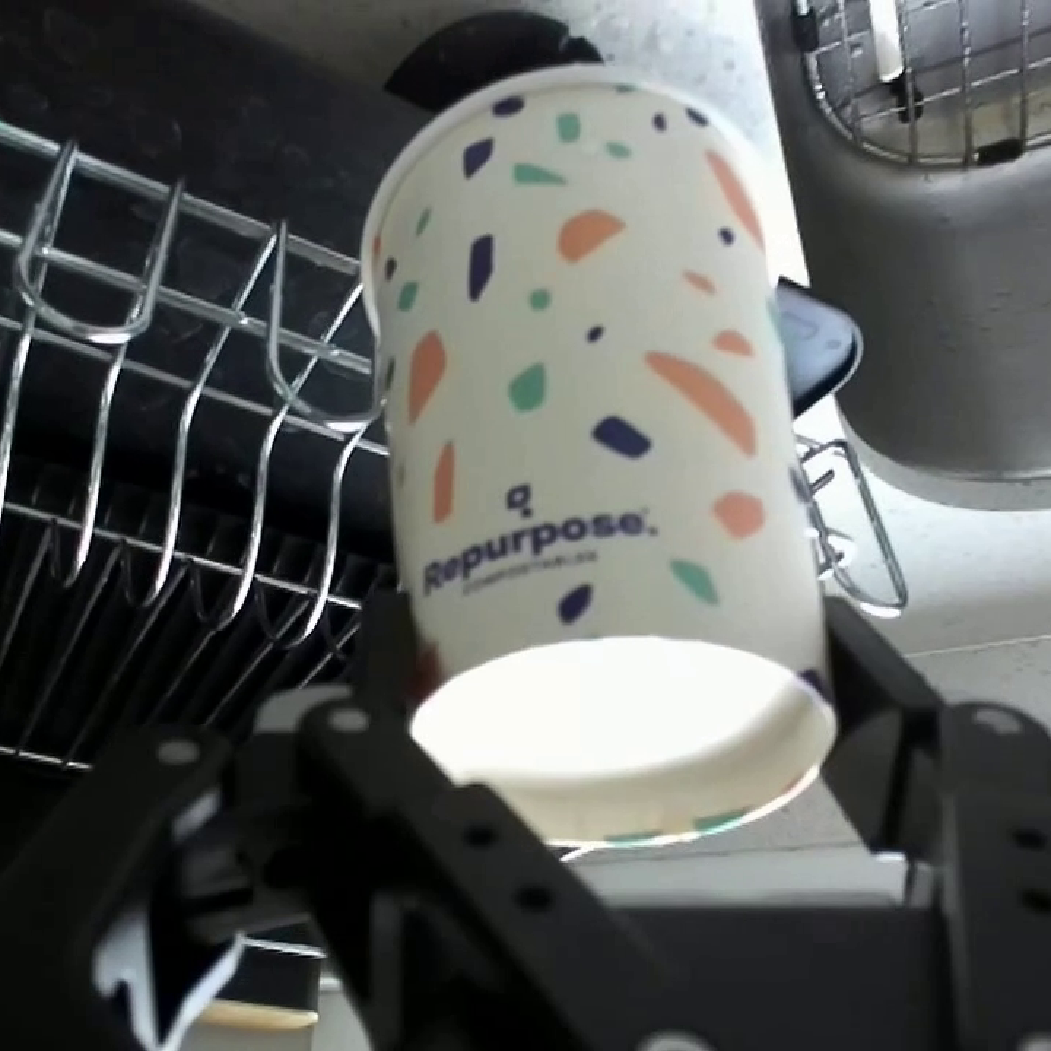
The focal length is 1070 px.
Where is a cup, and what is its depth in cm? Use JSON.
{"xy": [609, 581], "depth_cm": 13.3}
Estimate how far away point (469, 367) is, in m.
0.154
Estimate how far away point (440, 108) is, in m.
0.311
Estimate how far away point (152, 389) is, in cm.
33.6
